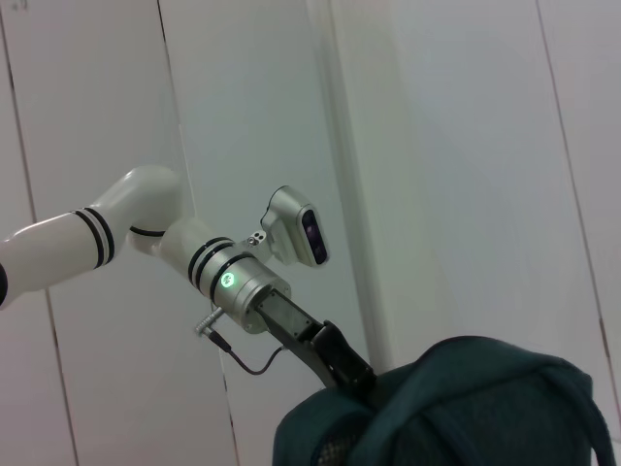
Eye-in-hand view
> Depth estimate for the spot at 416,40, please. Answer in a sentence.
In this image, the depth of the spot at 416,40 is roughly 96 cm.
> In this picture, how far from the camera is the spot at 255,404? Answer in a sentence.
The estimated depth of the spot at 255,404 from the camera is 157 cm.
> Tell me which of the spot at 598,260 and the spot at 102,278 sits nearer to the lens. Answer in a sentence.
Of the spot at 598,260 and the spot at 102,278, the camera is closer to the spot at 598,260.
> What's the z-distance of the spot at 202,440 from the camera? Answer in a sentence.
In this image, the depth of the spot at 202,440 is roughly 159 cm.
